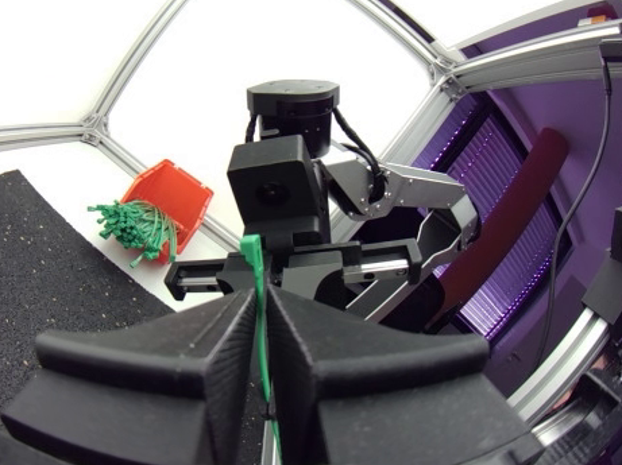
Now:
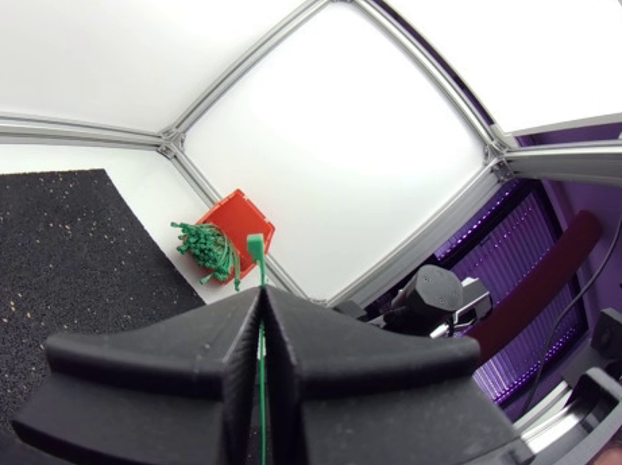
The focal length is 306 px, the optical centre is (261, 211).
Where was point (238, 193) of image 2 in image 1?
[166, 163]
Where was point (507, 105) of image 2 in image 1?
[441, 18]
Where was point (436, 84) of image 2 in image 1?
[363, 10]
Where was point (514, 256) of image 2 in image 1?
[483, 183]
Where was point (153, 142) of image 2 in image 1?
[73, 132]
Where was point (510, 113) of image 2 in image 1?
[449, 24]
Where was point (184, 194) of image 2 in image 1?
[115, 179]
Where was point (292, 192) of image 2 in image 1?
[226, 151]
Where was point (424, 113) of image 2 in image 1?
[355, 42]
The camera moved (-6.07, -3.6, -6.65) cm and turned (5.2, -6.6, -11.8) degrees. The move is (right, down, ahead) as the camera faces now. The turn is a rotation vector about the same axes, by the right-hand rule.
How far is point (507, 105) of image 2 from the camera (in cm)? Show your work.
In image 1: (441, 18)
Lens distortion: too large to triangulate
Estimated depth ≈ 54.0 cm
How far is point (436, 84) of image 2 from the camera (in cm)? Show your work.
In image 1: (363, 10)
Lens distortion: too large to triangulate
Estimated depth ≈ 73.0 cm
